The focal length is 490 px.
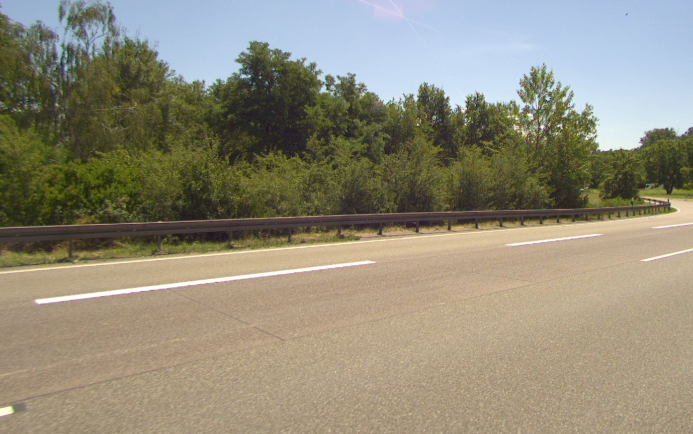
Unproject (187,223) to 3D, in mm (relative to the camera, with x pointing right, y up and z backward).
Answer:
(-4116, -155, -12995)

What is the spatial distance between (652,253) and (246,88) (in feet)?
106

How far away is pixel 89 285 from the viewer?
8.06 m

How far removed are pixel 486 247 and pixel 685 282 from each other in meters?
5.53

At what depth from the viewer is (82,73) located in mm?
25130

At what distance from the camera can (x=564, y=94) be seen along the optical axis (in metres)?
32.9

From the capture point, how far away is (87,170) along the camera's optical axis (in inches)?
570

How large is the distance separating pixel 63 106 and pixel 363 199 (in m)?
17.7

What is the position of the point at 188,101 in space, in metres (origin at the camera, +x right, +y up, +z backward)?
(-14.16, 9.98, -44.58)

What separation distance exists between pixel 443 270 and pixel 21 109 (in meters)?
24.9

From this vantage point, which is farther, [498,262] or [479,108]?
[479,108]

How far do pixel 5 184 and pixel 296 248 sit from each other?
767 centimetres

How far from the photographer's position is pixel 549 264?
33.0 ft

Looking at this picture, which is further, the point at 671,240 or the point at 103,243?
the point at 671,240

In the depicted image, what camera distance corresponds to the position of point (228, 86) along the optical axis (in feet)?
122

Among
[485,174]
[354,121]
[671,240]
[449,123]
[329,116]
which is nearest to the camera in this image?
[671,240]

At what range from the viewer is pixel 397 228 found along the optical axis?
62.9ft

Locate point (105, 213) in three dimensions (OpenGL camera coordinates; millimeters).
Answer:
(-6327, 93, -13281)

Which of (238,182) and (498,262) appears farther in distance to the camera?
(238,182)

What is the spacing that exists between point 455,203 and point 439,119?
1354 inches

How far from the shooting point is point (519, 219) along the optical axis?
2503cm

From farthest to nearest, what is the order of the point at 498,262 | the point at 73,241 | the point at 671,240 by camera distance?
the point at 671,240
the point at 73,241
the point at 498,262

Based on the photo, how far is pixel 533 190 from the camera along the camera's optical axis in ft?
92.2
